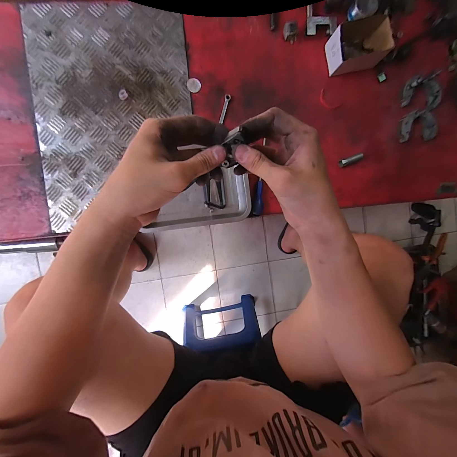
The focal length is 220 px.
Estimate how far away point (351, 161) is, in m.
0.62
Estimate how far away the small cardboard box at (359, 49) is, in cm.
58.1
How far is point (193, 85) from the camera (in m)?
0.59
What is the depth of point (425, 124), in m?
0.63
